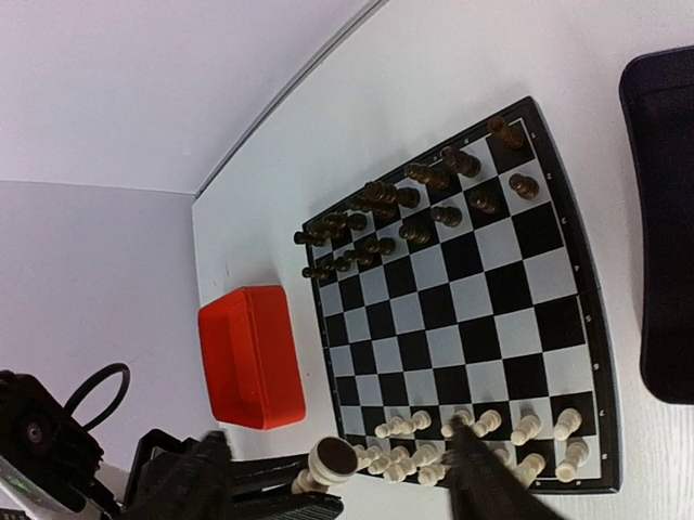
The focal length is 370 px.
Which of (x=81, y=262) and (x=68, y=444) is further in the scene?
(x=81, y=262)

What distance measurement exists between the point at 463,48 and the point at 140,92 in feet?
1.449

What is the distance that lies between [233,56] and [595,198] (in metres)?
0.459

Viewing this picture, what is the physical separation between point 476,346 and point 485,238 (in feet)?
0.260

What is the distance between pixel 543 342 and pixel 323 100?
359 millimetres

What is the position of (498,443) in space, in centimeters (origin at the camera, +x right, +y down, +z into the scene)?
(11.9, 13.7, 23.8)

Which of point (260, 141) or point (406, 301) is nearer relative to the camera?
point (406, 301)

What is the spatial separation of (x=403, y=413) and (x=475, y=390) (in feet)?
0.256

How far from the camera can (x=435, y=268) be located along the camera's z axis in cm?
28.9

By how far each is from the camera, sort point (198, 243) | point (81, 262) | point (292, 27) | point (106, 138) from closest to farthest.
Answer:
1. point (292, 27)
2. point (106, 138)
3. point (81, 262)
4. point (198, 243)

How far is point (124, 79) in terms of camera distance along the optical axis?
41.9 cm

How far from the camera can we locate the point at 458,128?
288 millimetres

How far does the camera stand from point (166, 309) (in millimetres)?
691

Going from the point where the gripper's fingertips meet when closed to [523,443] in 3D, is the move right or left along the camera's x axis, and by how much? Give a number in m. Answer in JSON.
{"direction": "right", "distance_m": 0.120}

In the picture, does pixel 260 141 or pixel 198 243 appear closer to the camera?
pixel 260 141

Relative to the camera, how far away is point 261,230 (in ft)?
1.731

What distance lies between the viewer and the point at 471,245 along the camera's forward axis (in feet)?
0.869

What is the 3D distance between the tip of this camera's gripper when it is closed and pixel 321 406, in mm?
348

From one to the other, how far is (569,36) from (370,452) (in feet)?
1.295

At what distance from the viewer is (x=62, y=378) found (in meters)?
0.513

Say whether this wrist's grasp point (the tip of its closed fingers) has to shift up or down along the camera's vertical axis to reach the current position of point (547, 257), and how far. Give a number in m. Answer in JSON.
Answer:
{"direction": "up", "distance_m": 0.054}

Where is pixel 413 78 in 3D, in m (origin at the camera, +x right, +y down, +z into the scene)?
(0.071, -0.174, 0.323)

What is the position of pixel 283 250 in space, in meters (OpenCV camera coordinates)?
(-0.073, -0.012, 0.483)

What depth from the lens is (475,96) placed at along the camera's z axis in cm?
27.4

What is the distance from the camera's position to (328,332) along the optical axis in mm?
389

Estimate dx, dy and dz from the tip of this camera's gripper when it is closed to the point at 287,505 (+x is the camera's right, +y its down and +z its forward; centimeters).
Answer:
(-1.6, 2.7, 0.9)

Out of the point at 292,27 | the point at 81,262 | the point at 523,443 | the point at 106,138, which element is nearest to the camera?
the point at 523,443
